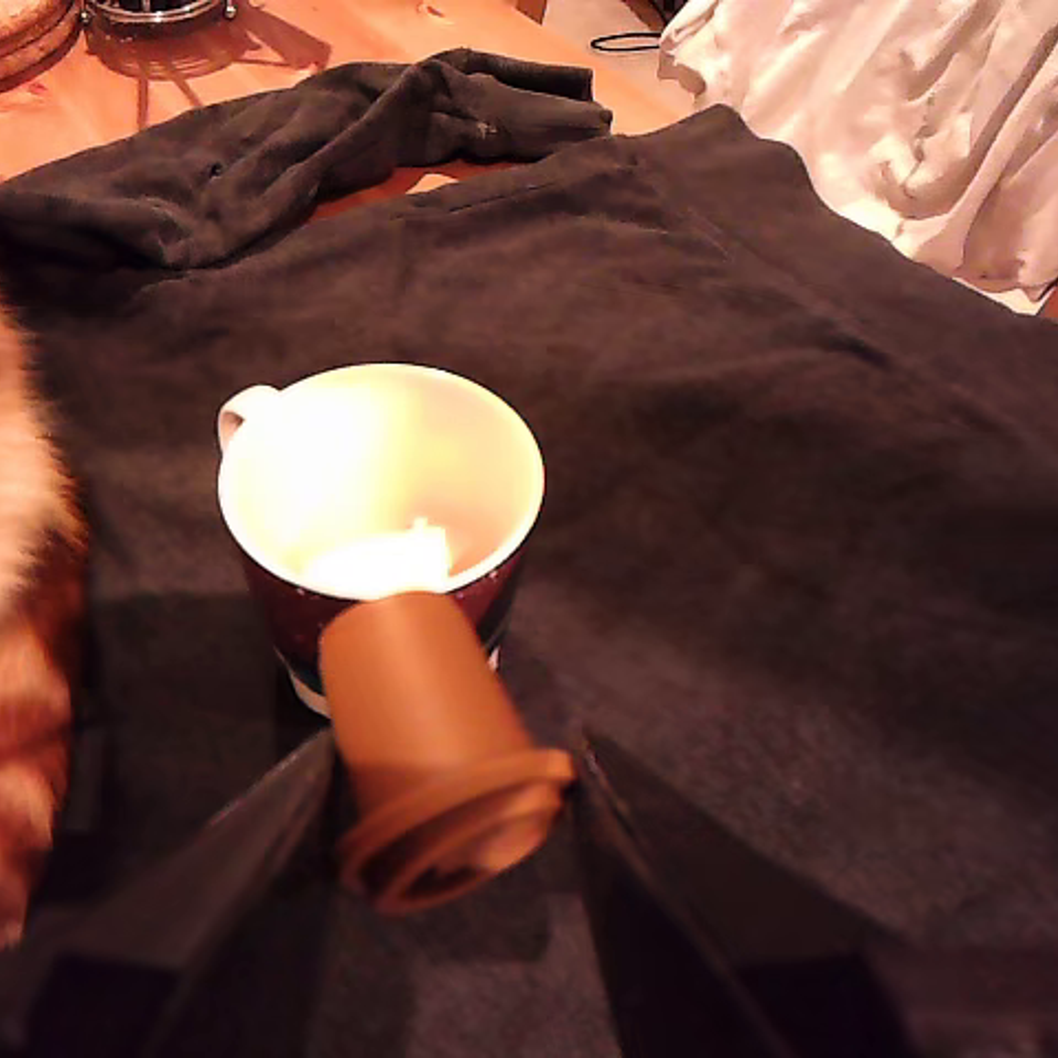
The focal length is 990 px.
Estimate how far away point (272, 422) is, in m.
0.262
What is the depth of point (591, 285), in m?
0.419
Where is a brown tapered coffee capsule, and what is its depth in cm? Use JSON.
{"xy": [457, 792], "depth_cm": 10.9}
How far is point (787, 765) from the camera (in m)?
0.282
